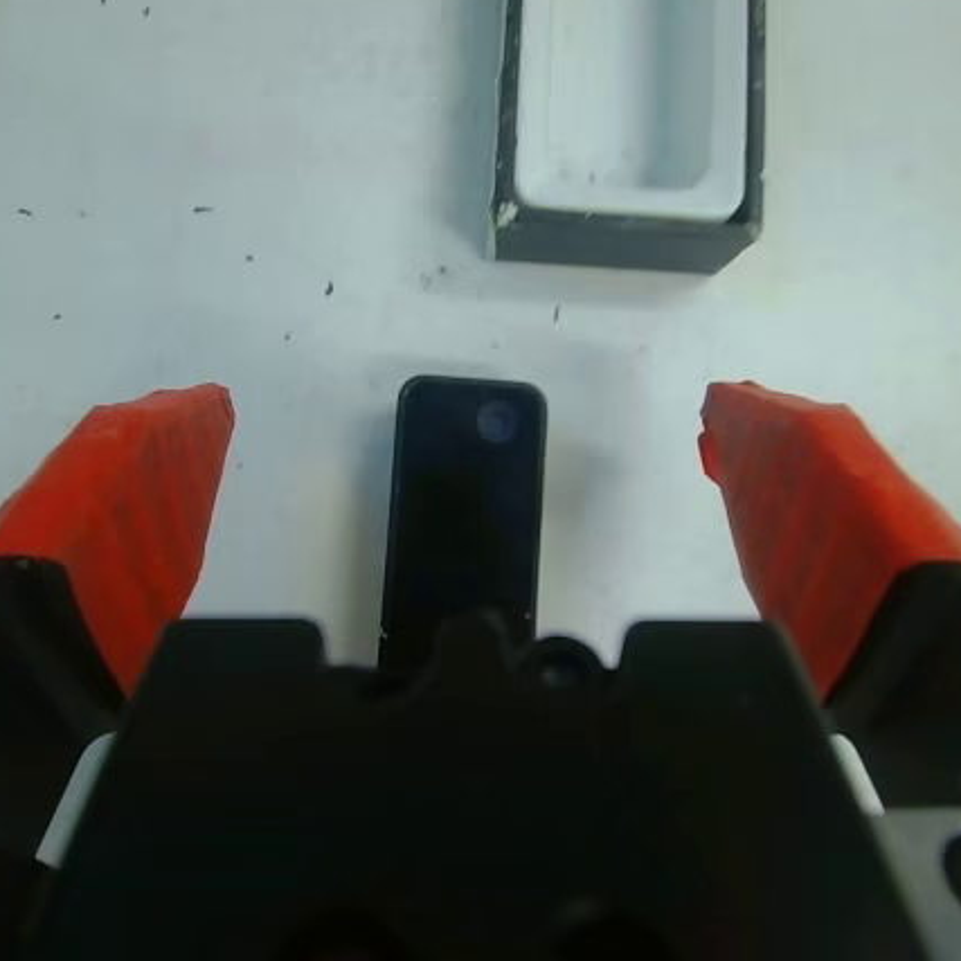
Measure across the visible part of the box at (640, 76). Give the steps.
Real size: about 4.7 cm
Edges: (500, 75), (763, 78)
Apparent size = sqrt((763 - 500)^2 + (78 - 75)^2) = 263 px
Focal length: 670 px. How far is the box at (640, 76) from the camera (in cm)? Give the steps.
Depth = focal length * real size / apparent size = 670 * 4.7 / 263 = 12.0 cm
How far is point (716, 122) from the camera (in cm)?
12.0
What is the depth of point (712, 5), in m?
0.122
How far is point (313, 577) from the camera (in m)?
0.132
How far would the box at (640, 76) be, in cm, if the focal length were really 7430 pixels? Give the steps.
Depth = focal length * real size / apparent size = 7430 * 4.7 / 263 = 132.8 cm
